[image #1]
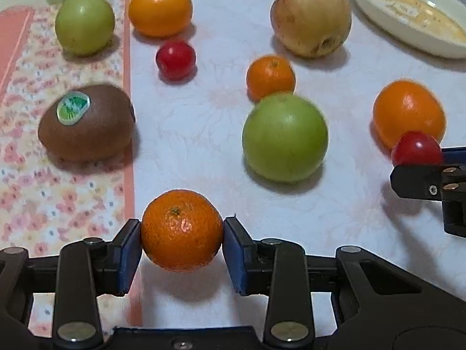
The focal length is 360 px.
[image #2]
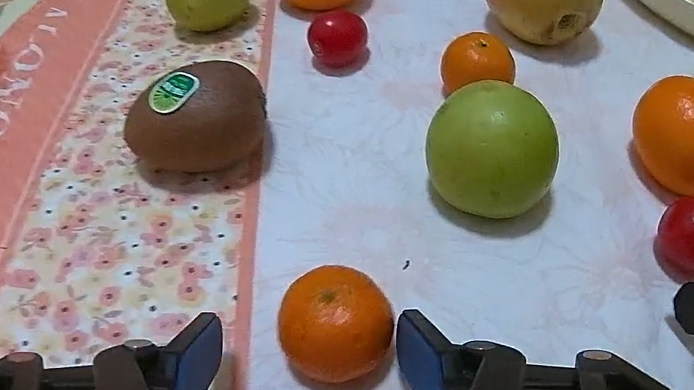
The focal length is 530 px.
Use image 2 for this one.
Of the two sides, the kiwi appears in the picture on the left.
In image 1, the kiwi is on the left.
